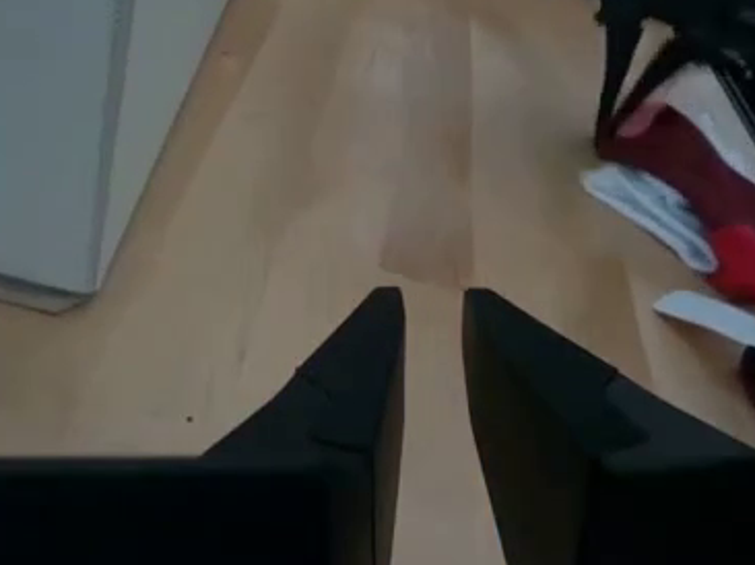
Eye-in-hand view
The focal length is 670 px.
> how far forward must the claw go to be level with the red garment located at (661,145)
30.1cm
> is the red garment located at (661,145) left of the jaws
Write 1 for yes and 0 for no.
0
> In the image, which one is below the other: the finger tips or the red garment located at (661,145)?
the finger tips
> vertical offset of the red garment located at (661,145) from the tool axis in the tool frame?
4.8cm down
